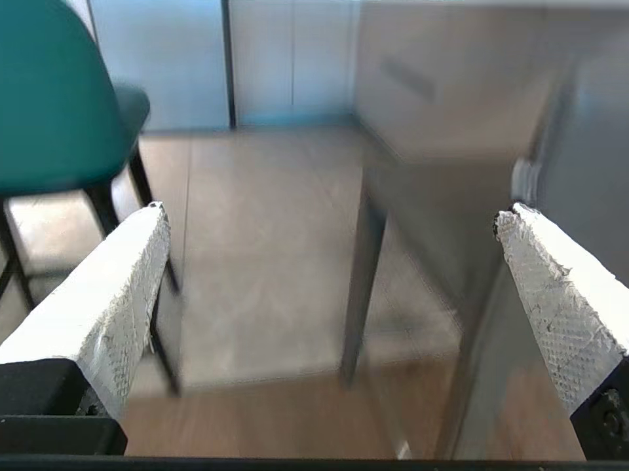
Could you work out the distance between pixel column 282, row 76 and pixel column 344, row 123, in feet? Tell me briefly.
About 1.5 ft apart.

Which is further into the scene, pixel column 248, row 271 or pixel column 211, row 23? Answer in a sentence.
My answer is pixel column 211, row 23.

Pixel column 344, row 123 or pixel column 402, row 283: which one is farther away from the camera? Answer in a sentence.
My answer is pixel column 344, row 123.

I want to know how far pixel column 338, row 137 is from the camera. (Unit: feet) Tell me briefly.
Estimated at 7.7 ft.

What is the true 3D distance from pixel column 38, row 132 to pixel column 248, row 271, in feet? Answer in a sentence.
I'd say 2.8 ft.

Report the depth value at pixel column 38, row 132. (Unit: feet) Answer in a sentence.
That's 1.9 ft.

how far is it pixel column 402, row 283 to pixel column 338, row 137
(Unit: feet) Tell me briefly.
About 4.1 ft apart.

